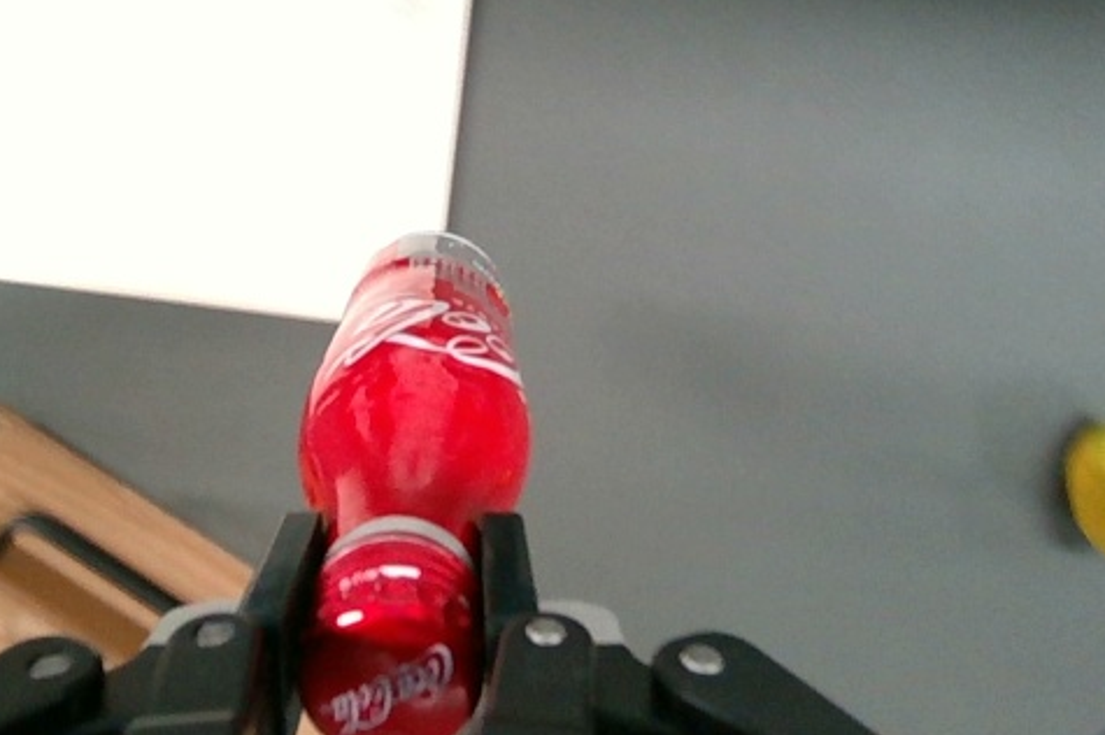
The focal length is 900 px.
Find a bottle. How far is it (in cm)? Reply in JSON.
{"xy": [417, 412], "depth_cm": 16.4}
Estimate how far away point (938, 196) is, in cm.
54.2
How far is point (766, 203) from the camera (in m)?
0.545
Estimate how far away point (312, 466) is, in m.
0.171
